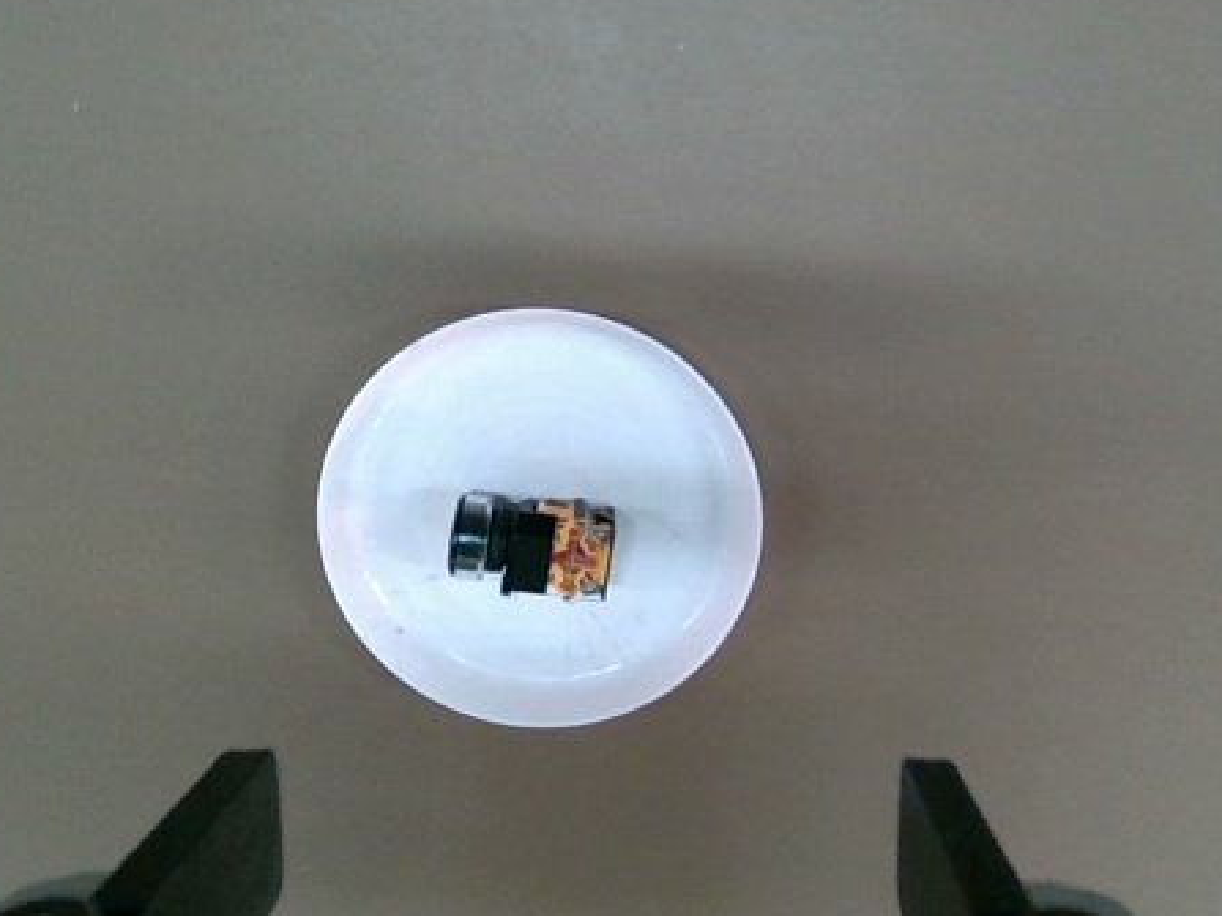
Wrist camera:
[request] Not the length, the width: how wide is the white plate?
[a] 7.2 in
[b] 12.5 in
[reply] [a] 7.2 in
